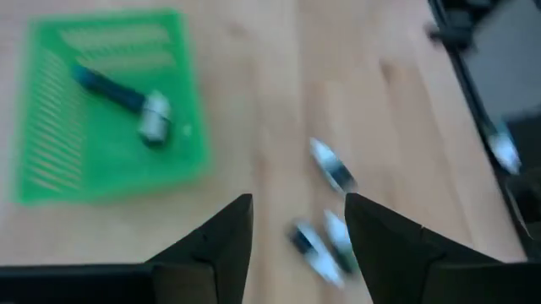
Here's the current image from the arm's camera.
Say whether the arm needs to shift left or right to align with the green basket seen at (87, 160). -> left
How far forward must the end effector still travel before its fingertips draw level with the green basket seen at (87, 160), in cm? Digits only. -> 11.0
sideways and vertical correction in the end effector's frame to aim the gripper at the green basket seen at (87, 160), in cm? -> 16.2 to the left, 2.5 down
